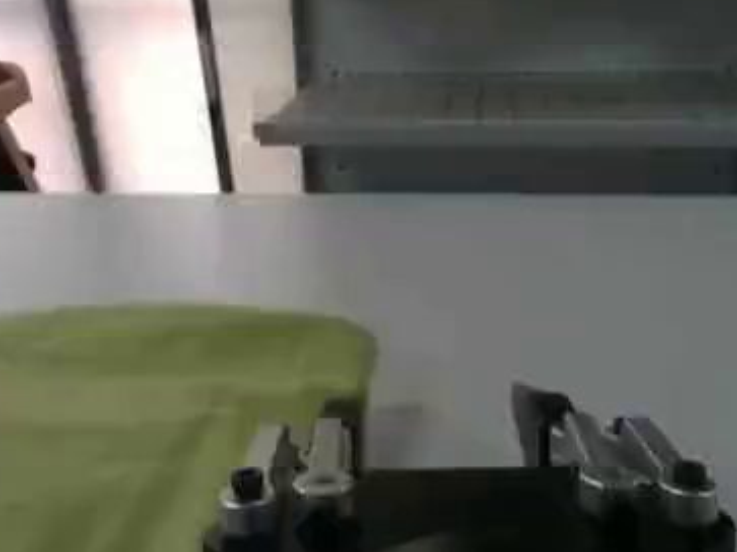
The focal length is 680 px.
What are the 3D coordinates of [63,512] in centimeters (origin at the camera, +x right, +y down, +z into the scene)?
(-9.4, 7.3, 21.7)

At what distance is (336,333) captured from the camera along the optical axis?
282mm

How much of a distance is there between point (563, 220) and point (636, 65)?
975 millimetres

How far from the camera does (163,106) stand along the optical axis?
5.763 feet

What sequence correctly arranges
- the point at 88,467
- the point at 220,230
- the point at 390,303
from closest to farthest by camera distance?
1. the point at 88,467
2. the point at 390,303
3. the point at 220,230

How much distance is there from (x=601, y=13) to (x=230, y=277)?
111.0 centimetres

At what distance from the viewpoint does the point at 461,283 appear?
38.9cm

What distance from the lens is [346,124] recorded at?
1053mm

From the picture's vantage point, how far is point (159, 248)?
468 mm

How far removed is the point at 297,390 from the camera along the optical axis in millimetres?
248

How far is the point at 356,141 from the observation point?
3.460 feet

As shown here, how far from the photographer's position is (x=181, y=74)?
5.601 ft

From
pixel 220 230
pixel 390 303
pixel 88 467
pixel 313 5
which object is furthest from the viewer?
pixel 313 5

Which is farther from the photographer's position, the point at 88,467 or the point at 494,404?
the point at 494,404

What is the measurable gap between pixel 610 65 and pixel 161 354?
1.244 meters

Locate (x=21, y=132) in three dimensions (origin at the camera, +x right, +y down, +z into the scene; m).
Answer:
(-0.930, -0.385, 1.888)

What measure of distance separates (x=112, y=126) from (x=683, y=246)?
168.2cm

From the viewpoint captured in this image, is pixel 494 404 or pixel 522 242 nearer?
pixel 494 404

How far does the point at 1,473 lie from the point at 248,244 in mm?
251

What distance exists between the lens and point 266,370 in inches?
10.74

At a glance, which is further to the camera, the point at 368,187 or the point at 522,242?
the point at 368,187

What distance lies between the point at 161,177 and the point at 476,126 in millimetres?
1090

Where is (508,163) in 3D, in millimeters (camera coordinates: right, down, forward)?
(292, -233, 1375)
